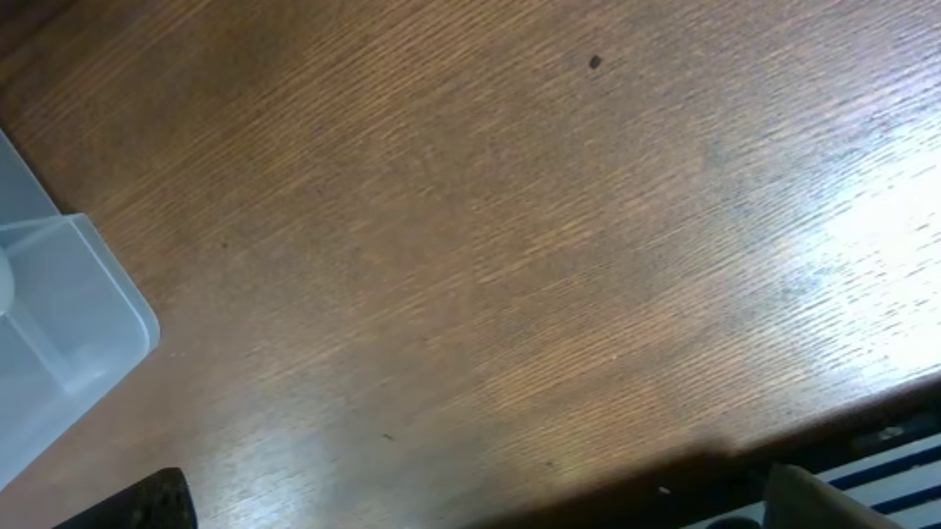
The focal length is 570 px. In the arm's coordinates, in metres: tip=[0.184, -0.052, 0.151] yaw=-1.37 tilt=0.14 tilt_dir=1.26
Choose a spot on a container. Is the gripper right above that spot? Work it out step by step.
Container: at (32, 318)
Going straight down, the gripper lands at: (514, 241)
Gap right in the picture ≈ -0.246 m
Gap up in the picture ≈ -0.051 m
Picture right, in the arm's axes = (cos(yaw), sin(yaw)) = (cos(-1.37), sin(-1.37)) = (0.199, -0.980)
Picture up, in the arm's axes = (-sin(yaw), cos(yaw)) = (0.980, 0.199)
Move = gap right * picture right + gap up * picture up = -0.246 * (0.199, -0.980) + (-0.051) * (0.980, 0.199) = (-0.099, 0.231) m
New position = tip + move = (0.184, -0.052) + (-0.099, 0.231) = (0.085, 0.179) m
Distance to move = sqrt((-0.099)^2 + 0.231^2) = 0.251 m
Lined up (within 0.02 m)? 0.251 >= 0.02, so no
